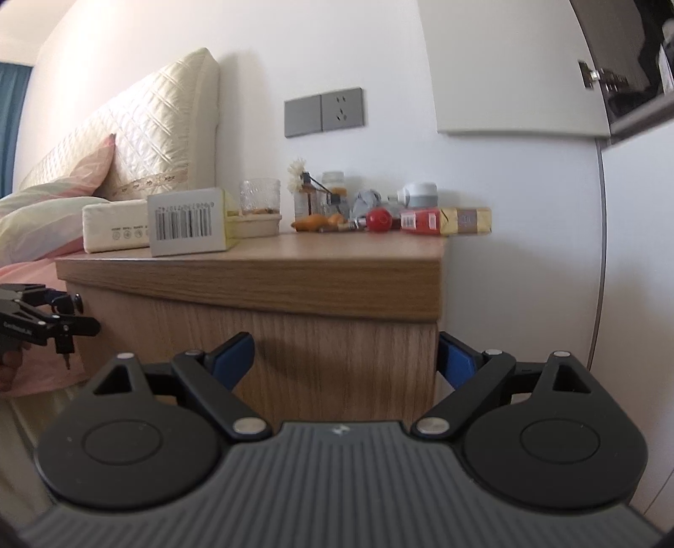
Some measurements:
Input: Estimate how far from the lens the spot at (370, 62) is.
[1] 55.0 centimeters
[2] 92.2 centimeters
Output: 1
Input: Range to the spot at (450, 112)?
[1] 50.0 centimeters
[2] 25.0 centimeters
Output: 1
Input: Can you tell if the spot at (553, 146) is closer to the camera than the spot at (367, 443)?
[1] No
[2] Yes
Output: 1
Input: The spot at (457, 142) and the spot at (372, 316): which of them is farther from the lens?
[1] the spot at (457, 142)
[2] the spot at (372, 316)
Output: 1
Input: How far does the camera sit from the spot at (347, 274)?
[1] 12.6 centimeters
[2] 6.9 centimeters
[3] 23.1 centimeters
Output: 1
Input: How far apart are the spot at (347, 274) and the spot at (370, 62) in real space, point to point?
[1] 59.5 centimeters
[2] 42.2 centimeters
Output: 1
